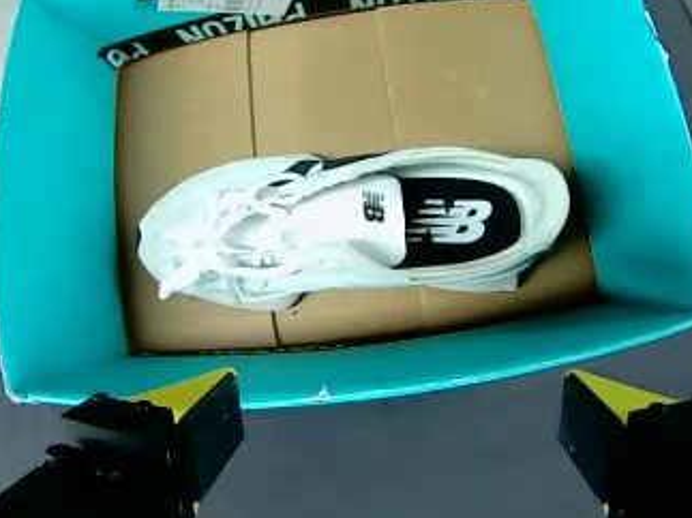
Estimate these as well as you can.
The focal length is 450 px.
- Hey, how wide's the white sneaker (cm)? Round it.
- 7cm, roughly.
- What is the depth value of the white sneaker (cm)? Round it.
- I'd estimate 26cm.
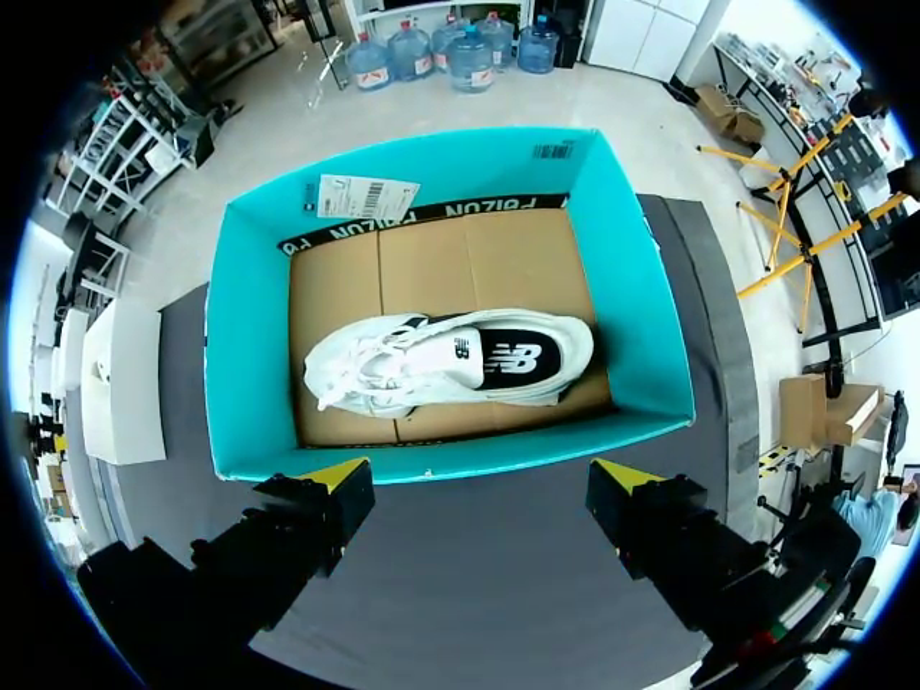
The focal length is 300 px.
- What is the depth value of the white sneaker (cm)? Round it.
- I'd estimate 26cm.
